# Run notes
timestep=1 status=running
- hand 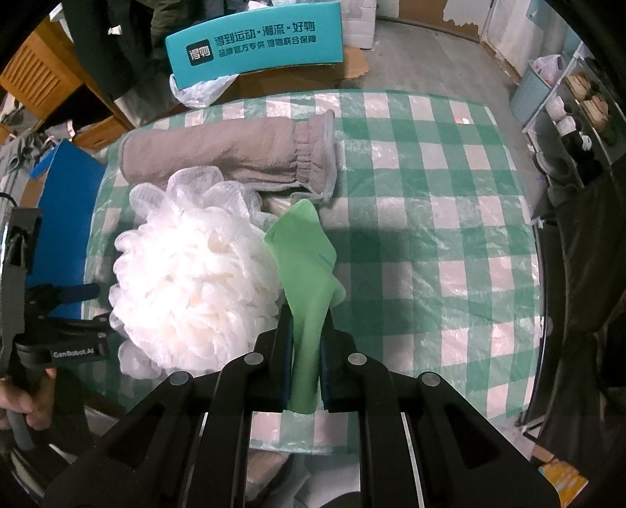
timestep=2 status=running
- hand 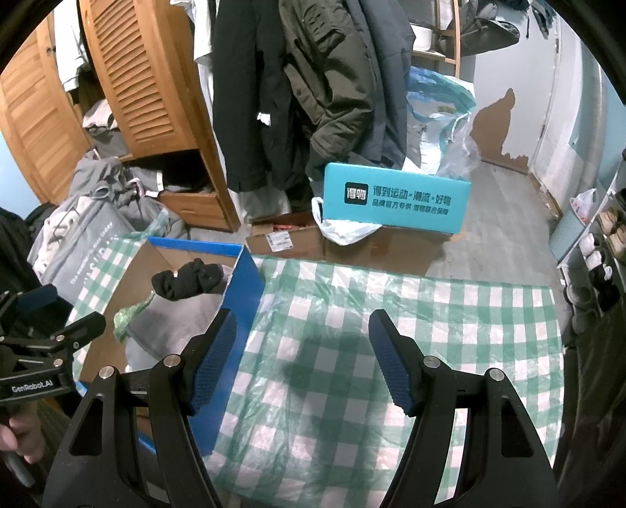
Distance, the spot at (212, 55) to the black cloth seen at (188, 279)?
54.3 cm
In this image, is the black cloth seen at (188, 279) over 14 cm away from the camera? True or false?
true
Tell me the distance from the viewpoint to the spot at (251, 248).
82.0 cm
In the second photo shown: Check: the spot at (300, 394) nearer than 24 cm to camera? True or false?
false
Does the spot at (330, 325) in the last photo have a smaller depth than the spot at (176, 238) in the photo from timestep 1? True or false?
false
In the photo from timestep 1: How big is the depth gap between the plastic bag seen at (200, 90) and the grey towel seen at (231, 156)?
21.5 cm
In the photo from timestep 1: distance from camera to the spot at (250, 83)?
41.1 cm
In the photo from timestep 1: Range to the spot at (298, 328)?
9.6 cm
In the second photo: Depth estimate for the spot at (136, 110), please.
59.1 cm
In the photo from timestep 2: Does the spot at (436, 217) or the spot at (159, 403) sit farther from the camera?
the spot at (436, 217)
